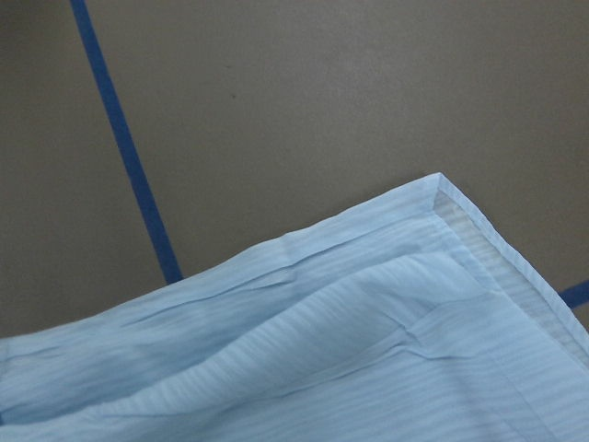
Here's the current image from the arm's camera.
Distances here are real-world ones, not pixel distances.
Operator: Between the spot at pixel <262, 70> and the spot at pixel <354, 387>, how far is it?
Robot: It's about 19.2 cm.
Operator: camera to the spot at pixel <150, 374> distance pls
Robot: It's roughly 22.1 cm from the lens.
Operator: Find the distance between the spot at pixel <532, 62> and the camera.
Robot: The camera is 24.8 cm from the spot at pixel <532, 62>.
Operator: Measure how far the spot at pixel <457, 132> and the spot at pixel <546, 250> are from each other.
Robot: About 8.0 cm, straight-line.
